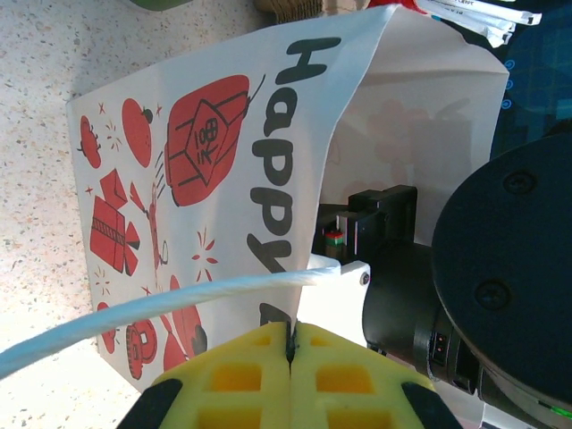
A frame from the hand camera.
[INFO] less depth (point x=374, y=290 vs point x=31, y=34): point x=374, y=290
[INFO] point x=517, y=29 camera range (cm): 65.1
[INFO] farther from camera (point x=21, y=267 vs point x=120, y=381): point x=120, y=381
